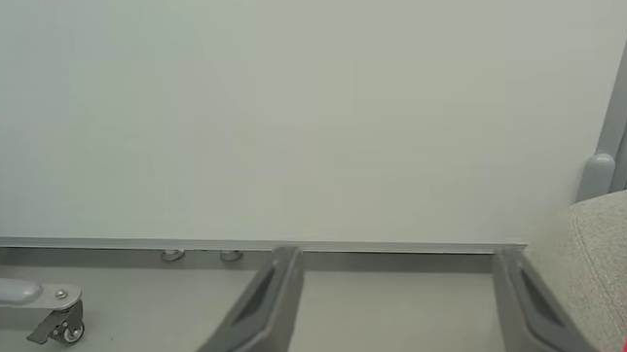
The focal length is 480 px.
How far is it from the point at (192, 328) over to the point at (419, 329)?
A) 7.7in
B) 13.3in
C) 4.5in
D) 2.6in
B
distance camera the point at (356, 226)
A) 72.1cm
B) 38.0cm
A
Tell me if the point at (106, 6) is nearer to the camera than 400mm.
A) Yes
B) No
B
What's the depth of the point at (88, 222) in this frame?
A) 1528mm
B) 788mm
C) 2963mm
B
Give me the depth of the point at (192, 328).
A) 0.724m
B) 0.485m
A
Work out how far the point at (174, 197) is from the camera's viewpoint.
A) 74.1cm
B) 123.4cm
A
